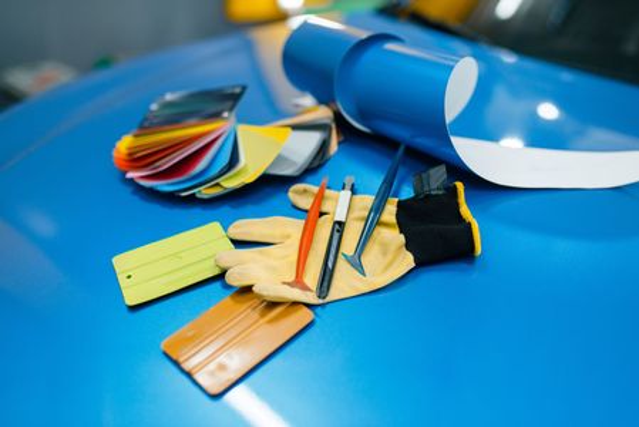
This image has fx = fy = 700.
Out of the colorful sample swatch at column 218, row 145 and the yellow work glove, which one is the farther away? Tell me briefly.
The colorful sample swatch, by depth.

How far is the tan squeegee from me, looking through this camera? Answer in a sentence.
The camera is 19.4 inches from the tan squeegee.

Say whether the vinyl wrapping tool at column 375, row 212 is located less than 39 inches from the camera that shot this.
Yes

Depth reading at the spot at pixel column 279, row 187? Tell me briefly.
25.3 inches, roughly.

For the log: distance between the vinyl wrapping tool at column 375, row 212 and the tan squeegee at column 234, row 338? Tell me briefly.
roughly 6.6 inches

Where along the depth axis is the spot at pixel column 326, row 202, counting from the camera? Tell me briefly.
About 23.9 inches.

